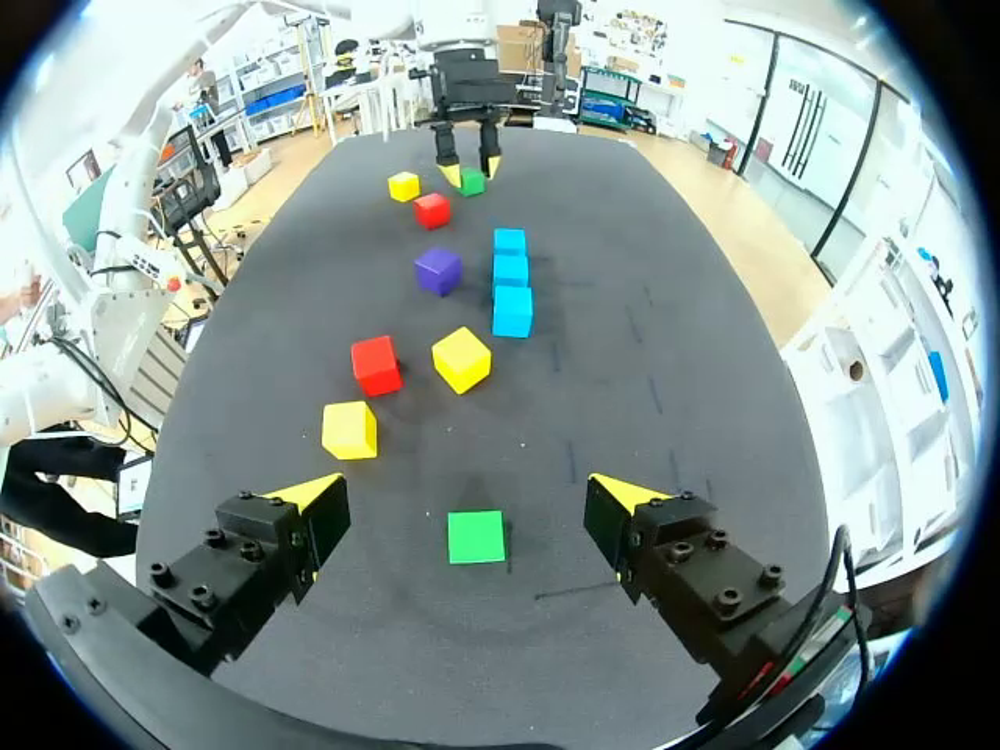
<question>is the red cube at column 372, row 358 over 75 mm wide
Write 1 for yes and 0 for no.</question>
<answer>0</answer>
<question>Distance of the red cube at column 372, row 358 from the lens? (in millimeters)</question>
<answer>227</answer>
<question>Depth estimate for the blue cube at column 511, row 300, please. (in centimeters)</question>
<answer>25.8</answer>
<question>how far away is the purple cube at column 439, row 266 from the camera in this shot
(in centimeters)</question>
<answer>28.1</answer>
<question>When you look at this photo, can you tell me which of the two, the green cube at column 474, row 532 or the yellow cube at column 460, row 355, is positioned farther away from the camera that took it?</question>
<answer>yellow cube</answer>
